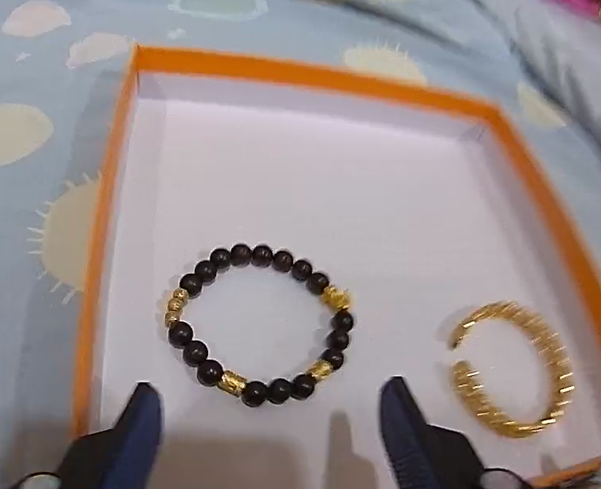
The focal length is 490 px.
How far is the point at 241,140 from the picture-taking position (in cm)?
23.0

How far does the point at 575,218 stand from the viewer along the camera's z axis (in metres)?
0.273

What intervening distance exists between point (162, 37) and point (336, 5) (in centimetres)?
14.6

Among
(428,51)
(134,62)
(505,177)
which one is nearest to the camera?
(134,62)

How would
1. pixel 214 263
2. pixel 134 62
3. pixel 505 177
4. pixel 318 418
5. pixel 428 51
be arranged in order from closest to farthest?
pixel 318 418 → pixel 214 263 → pixel 134 62 → pixel 505 177 → pixel 428 51

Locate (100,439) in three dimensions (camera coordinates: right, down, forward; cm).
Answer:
(-3.9, 3.8, 8.4)

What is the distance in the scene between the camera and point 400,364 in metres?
0.174

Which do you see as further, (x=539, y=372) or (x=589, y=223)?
(x=589, y=223)

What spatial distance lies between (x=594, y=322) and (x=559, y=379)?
3.2 centimetres

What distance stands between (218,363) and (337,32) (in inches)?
10.70

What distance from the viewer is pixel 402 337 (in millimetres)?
182

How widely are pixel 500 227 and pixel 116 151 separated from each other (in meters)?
0.191

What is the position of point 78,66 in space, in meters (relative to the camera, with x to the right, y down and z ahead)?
(-0.121, -0.099, 0.238)

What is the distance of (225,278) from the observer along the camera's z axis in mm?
178

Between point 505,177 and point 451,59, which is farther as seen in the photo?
point 451,59

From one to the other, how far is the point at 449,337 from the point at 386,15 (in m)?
0.270

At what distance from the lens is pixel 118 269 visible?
16.7cm

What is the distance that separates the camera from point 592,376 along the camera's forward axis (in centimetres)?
18.8

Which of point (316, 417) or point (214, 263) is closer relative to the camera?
point (316, 417)

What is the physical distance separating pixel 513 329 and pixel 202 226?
141 mm

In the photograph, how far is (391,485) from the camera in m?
0.144

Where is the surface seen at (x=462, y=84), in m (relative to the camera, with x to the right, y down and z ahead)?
(0.122, -0.120, 0.340)

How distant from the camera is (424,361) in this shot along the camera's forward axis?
0.584 ft
